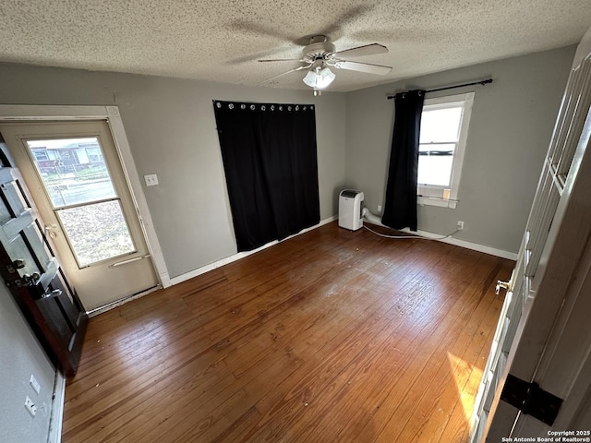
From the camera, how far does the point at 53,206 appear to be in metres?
2.02

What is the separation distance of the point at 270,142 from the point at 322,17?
6.35 ft

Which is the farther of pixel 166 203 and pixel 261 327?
pixel 166 203

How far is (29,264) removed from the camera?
5.16ft

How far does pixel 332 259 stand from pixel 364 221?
1.41m

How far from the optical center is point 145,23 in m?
1.26

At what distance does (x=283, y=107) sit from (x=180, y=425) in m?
3.41

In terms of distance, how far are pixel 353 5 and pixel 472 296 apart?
2607mm

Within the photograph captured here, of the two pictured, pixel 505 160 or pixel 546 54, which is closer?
pixel 546 54

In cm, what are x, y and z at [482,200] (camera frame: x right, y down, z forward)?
(237, -26, 292)

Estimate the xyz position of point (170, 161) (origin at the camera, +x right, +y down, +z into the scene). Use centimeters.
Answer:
(-134, -64, 248)

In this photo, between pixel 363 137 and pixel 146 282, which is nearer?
pixel 146 282

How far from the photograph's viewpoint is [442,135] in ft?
10.1

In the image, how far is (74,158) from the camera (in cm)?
204

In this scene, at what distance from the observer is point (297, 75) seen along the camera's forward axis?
2.55m

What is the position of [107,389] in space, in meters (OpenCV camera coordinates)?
(-1.33, 1.18, 1.63)

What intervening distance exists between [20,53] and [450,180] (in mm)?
4238

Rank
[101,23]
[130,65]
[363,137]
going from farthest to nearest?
[363,137] → [130,65] → [101,23]

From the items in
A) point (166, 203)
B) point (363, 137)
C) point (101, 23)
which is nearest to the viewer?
point (101, 23)

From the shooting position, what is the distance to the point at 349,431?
1.32 m

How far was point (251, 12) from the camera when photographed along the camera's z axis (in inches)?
48.7

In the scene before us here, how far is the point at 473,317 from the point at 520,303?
1484 mm

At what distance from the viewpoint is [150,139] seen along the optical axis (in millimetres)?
2314
